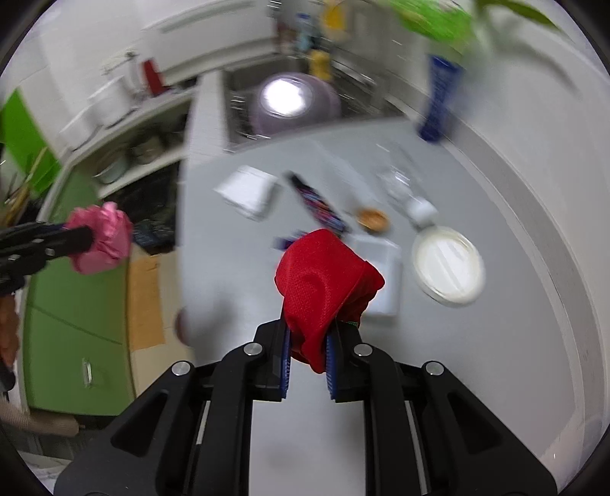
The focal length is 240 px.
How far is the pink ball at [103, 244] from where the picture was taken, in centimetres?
I'd say 12 cm.
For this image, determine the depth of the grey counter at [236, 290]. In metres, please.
That's 0.26 m.
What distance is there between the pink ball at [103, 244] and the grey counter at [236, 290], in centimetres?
I get 16 cm.
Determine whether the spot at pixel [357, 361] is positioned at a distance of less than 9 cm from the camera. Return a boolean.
True
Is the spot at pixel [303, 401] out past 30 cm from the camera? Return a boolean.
False
